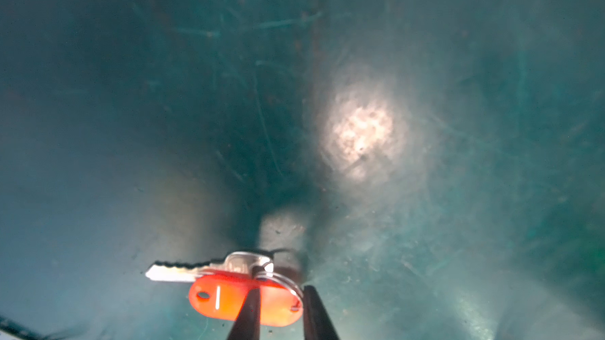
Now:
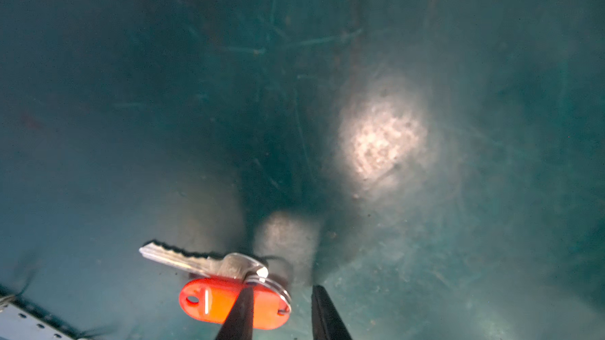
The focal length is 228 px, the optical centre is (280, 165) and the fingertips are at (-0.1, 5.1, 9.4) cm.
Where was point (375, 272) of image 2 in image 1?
[345, 264]
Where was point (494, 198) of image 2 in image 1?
[457, 188]
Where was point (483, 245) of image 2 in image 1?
[447, 234]
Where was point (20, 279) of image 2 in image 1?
out of view
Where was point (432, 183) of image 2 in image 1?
[398, 174]
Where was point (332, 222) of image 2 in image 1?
[300, 215]
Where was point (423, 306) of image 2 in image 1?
[393, 294]
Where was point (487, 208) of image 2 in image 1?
[450, 198]
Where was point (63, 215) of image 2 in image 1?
[9, 216]
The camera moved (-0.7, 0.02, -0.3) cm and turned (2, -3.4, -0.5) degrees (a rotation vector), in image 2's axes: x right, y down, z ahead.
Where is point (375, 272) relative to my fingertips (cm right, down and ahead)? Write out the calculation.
In image 1: (345, 264)
Lens distortion: small
Without the rotation = (345, 264) rotated by (-2, 3.4, 0.5) degrees = (360, 276)
Shift in x = 360 - 375 = -15 px
Pixels from centre = 360 - 280 = 80 px
Depth = (focal length · move right - pixels from centre · move ahead) / shift = (228 · (-0.7) - 80 · (-0.3)) / (-15) = (-159.6 - (-24)) / (-15) = -135.6 / (-15) = 9.0 cm
Right of the camera ≈ 3.8 cm
Down from the camera ≈ 3.9 cm
Offset = (right, down, depth) - fingertips = (3.8, 3.9, 9.0) - (-0.1, 5.1, 9.4) = (3.9, -1.2, -0.4) cm
Between the fingers? maybe
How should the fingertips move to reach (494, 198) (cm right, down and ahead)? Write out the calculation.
In image 1: (457, 188)
Lens distortion: small
Without the rotation = (457, 188) rotated by (-2, 3.4, 0.5) degrees = (480, 199)
Shift in x = 480 - 494 = -14 px
Pixels from centre = 480 - 280 = 200 px
Depth = (focal length · move right - pixels from centre · move ahead) / shift = (228 · (-0.7) - 200 · (-0.3)) / (-14) = (-159.6 - (-60)) / (-14) = -99.6 / (-14) = 7.1 cm
Right of the camera = (x - centre x) · depth / focal length = (494 - 280) · 7.1 / 228 = 6.7 cm
Down from the camera = (y - centre y) · depth / focal length = (198 - 165) · 7.1 / 228 = 1.0 cm
Offset = (right, down, depth) - fingertips = (6.7, 1.0, 7.1) - (-0.1, 5.1, 9.4) = (6.8, -4.1, -2.3) cm
Between the fingers? no
